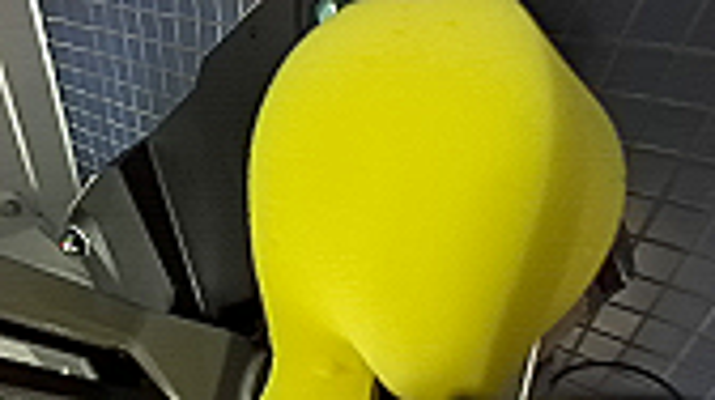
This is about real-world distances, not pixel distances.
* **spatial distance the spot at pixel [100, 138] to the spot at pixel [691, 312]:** 115 cm.
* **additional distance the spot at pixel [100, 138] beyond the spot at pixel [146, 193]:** 44 cm.
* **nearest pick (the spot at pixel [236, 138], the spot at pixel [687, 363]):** The spot at pixel [236, 138].
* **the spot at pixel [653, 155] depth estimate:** 42 cm.
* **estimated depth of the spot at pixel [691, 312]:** 46 cm.
